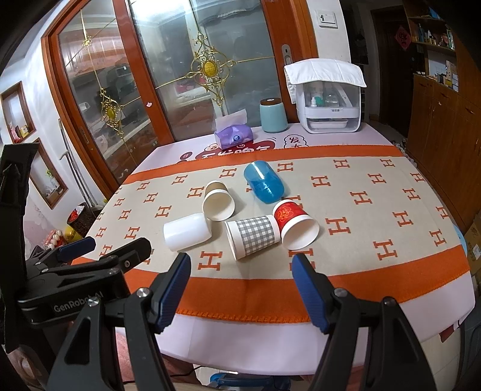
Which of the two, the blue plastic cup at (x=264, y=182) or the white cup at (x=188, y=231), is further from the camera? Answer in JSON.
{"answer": "blue plastic cup"}

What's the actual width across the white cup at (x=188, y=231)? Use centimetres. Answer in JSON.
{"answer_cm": 6.0}

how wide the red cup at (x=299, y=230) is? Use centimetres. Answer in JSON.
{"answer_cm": 5.9}

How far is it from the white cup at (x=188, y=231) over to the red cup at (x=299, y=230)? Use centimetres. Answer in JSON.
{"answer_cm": 21.2}

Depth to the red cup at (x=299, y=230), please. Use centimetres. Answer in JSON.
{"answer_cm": 31.1}

